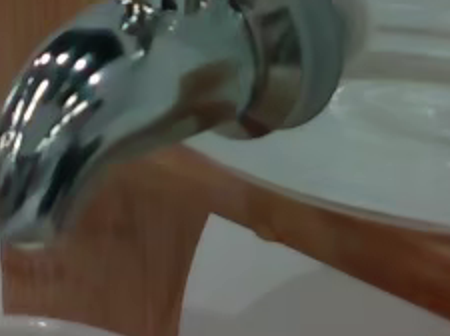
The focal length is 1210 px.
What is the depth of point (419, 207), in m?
0.208
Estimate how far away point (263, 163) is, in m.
0.221
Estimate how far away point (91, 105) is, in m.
0.183
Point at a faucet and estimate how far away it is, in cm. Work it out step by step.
Location: (223, 33)
Endpoints: (96, 4), (315, 113)
Span in pixels = √((315 - 96)² + (113 - 4)²) = 245 px
Physical span ≈ 4.2 cm
Depth = focal length × physical span / span in pixels = 1210 × 4.2 / 245 = 20.7 cm
